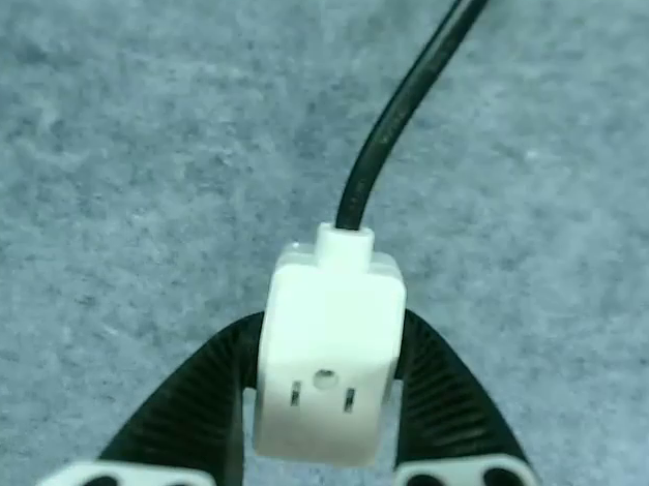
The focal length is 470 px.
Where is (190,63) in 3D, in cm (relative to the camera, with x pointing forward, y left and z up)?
(11.9, 3.4, 4.5)

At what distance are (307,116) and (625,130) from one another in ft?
0.296

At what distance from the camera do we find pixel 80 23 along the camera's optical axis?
113 mm

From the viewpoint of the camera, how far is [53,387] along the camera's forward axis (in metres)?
0.195

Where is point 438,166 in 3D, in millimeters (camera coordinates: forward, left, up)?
(137, -34, 23)

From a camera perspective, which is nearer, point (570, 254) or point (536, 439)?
point (570, 254)

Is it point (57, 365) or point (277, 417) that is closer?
point (277, 417)

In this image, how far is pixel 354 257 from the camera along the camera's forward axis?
104mm

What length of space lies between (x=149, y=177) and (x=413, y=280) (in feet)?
0.302

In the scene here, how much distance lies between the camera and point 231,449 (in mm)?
85

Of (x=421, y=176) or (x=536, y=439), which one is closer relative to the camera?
(x=421, y=176)

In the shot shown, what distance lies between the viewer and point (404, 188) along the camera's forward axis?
0.142 m

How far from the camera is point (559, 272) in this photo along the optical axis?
159 mm

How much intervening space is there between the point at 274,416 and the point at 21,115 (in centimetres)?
10.3

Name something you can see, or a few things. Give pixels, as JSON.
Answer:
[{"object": "stiff black cable", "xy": [408, 95]}]

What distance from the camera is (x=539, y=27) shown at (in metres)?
0.115

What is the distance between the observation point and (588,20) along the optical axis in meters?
0.113

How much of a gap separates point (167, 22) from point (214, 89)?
1.8 centimetres
